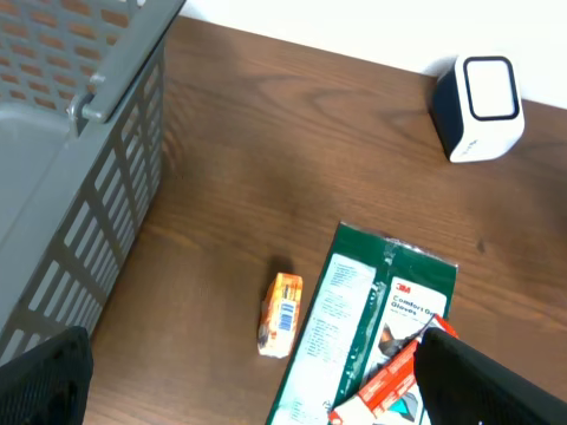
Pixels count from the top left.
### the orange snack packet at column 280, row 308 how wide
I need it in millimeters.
Roughly 34 mm

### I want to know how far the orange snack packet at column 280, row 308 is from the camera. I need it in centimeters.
Roughly 36.2 cm

